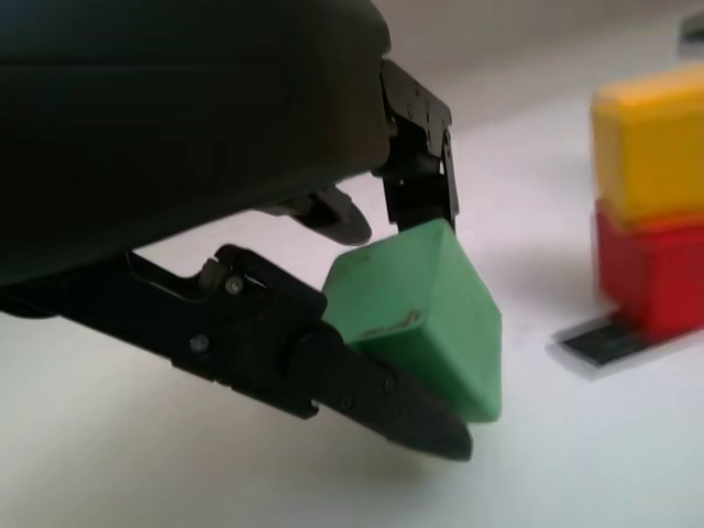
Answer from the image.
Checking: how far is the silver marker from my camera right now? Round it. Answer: I'd need a view that shows the silver marker, and this one doesn't.
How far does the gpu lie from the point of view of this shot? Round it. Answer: I don't see any gpu in this image.
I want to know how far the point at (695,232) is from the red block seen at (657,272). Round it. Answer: approx. 2 cm
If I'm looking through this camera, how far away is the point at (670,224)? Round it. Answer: approx. 16 cm
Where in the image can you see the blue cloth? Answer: I don't see a blue cloth.
